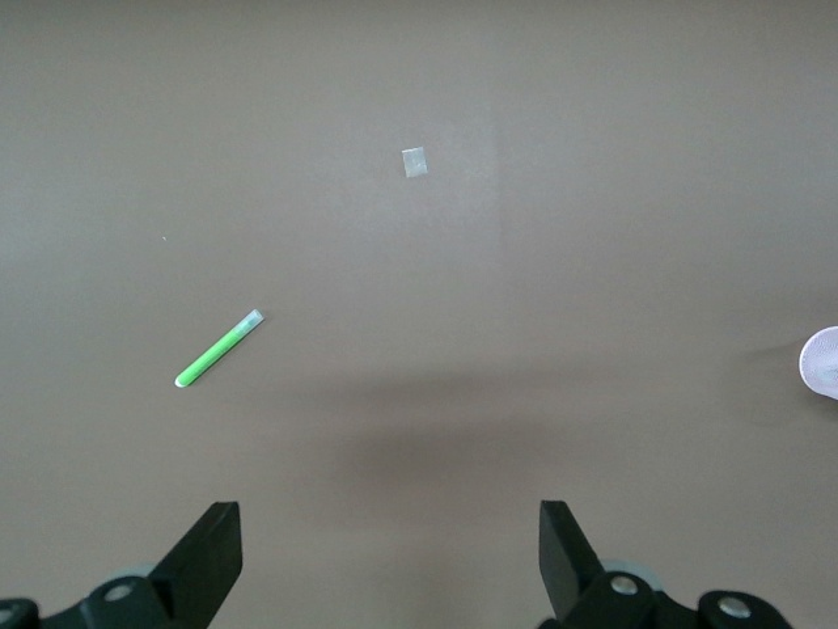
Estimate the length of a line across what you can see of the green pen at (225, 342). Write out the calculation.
Real size ≈ 13.3 cm
Endpoints: (177, 385), (260, 313)
Size in the image = √((260 − 177)² + (385 − 313)²) = 110 px
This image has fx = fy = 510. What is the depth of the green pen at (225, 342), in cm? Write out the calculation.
Distance = focal length × real size ÷ size in the image = 510 × 13.3 ÷ 110 = 61.7 cm
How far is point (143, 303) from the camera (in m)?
0.596
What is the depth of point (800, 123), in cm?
54.8
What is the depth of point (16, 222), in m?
0.589
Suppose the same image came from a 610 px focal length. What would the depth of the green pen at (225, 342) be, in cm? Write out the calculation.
Distance = focal length × real size ÷ size in the image = 610 × 13.3 ÷ 110 = 73.8 cm
